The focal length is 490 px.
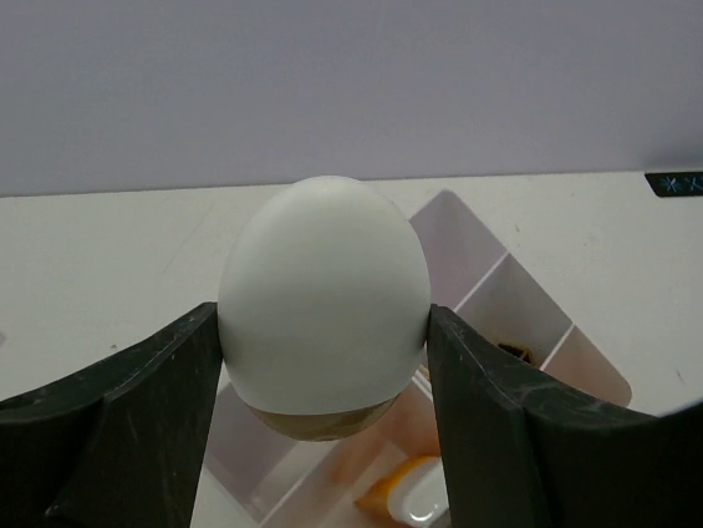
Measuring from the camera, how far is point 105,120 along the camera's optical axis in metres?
0.407

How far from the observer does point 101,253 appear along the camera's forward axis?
425 mm

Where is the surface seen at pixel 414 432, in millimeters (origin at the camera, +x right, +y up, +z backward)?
(36, -97, -281)

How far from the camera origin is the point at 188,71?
14.76 inches

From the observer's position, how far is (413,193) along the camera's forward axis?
46.2cm

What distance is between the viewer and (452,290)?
12.63 inches

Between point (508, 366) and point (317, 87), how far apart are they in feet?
1.128

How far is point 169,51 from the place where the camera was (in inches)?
14.19

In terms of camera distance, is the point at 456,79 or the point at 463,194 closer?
the point at 456,79

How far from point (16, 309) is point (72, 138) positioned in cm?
15.3

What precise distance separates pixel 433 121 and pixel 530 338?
0.211 meters

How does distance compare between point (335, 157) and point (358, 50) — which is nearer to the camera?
point (358, 50)

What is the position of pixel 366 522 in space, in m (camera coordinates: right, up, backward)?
(0.009, -0.157, -0.296)

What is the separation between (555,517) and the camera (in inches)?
2.50

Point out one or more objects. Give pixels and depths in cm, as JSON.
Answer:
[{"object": "white egg-shaped sponge", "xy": [326, 288], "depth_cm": 13.0}, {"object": "white cap", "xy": [408, 499], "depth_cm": 20.4}, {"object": "white compartment box", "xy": [502, 272], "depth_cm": 28.6}]

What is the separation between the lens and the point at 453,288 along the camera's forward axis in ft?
1.047

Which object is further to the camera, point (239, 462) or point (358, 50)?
point (358, 50)

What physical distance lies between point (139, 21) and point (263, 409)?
0.316 meters
